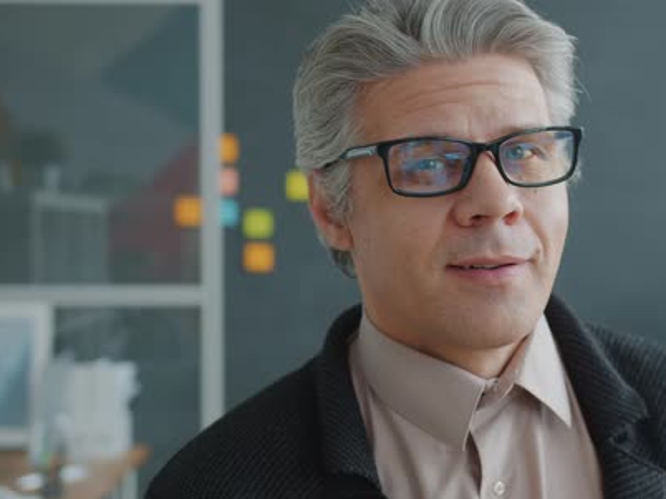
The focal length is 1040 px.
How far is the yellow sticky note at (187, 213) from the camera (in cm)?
329.5
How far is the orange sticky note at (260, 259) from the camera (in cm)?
349.2
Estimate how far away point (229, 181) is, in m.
3.44
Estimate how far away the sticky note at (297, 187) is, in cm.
344.7
